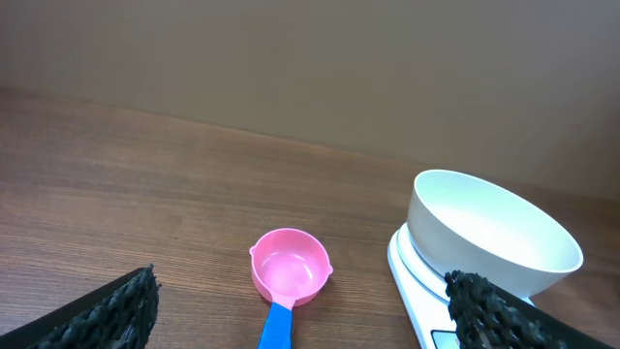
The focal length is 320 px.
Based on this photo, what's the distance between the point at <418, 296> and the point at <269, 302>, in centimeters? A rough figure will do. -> 15 centimeters
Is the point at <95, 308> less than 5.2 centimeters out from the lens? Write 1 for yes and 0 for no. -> 0
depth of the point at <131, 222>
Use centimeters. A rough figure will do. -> 33 centimeters
